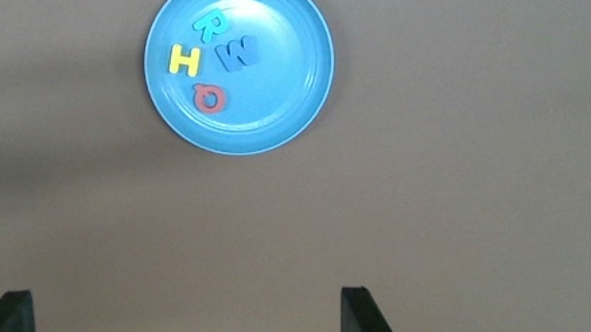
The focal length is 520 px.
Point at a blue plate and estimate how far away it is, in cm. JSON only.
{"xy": [240, 54], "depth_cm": 55.4}
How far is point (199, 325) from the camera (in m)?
0.64
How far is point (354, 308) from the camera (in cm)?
13.5
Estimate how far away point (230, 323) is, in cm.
64.0
